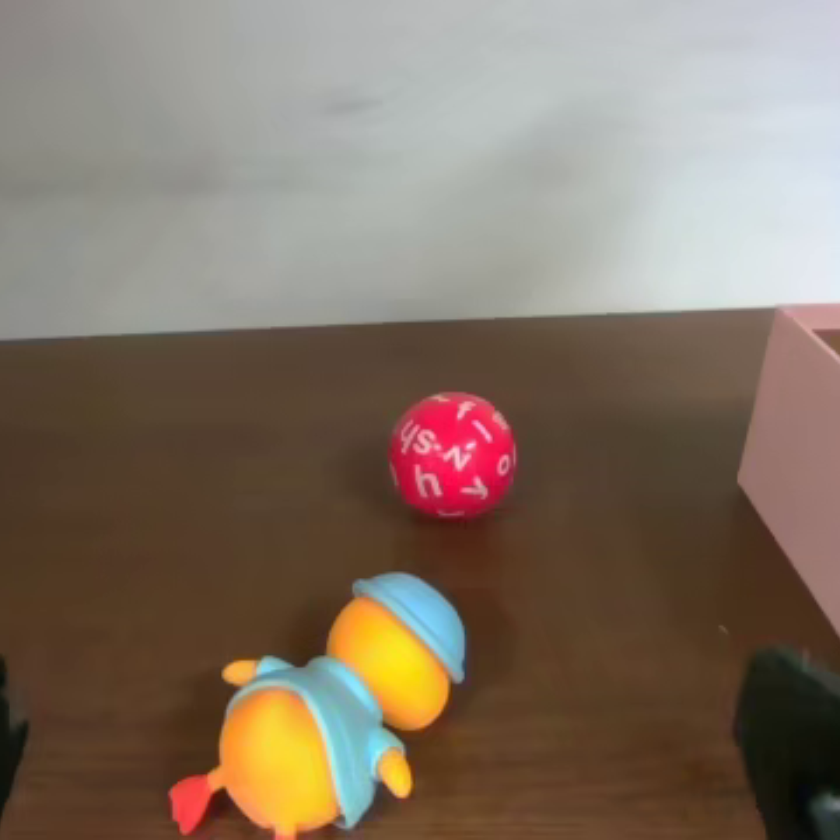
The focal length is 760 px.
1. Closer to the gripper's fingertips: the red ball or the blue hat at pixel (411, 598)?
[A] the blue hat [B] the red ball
A
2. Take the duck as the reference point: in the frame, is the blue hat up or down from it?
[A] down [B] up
B
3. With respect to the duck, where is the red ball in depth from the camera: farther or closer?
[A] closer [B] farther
B
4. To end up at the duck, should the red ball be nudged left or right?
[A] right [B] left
B
